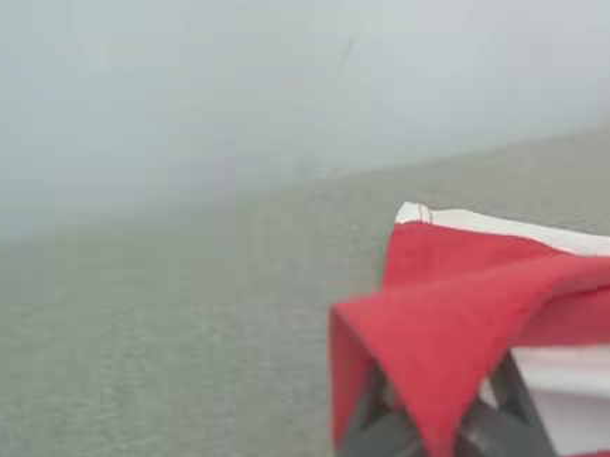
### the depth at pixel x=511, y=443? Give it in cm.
Approx. 7.2 cm.

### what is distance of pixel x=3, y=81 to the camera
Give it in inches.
Approx. 18.7 in.

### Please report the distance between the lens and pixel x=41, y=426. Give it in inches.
Approx. 9.8 in.

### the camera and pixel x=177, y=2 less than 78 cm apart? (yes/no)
Yes.

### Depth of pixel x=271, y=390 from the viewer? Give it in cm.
Approx. 26.2 cm.

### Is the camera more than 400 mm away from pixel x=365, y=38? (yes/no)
Yes.

